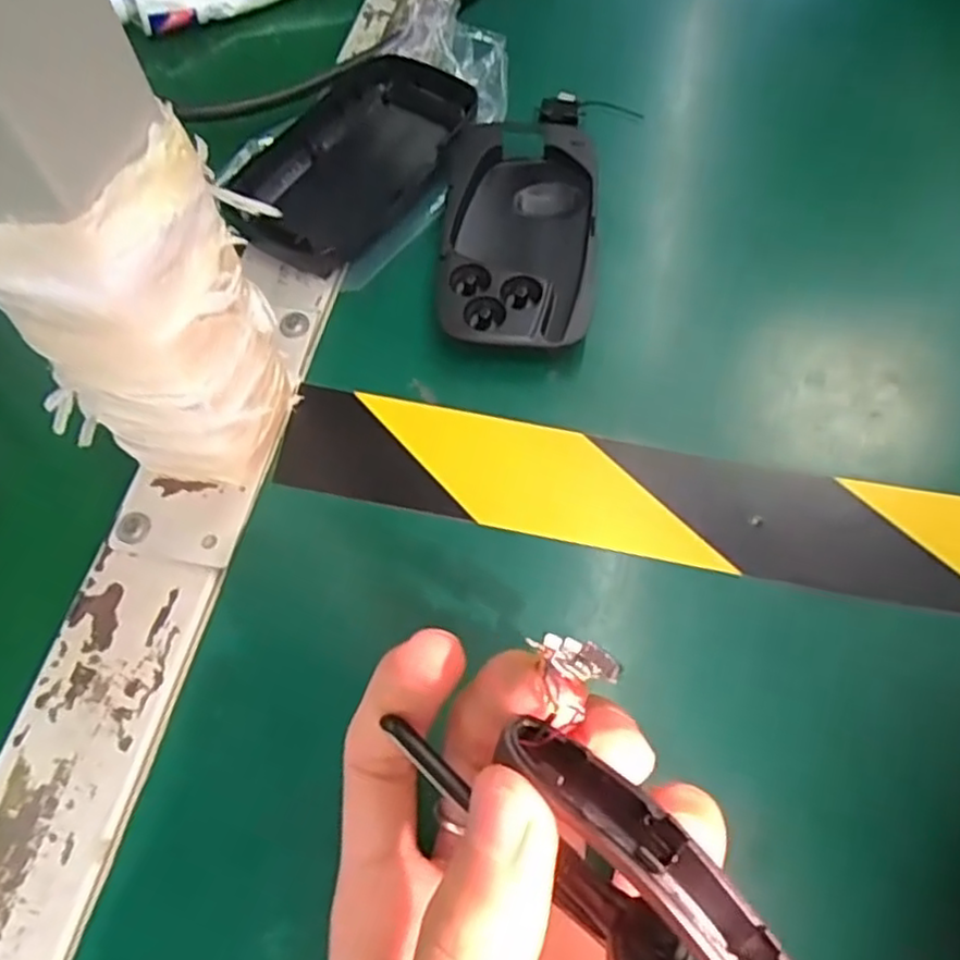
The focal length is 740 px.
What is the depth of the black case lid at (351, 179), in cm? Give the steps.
Edge pixels: (263, 250), (451, 75)
Actual size ≈ 10.1 cm
Size in the image = sqrt((451 - 263)^2 + (250 - 75)^2) = 257 px
Depth = focal length * actual size / size in the image = 740 * 10.1 / 257 = 29.1 cm
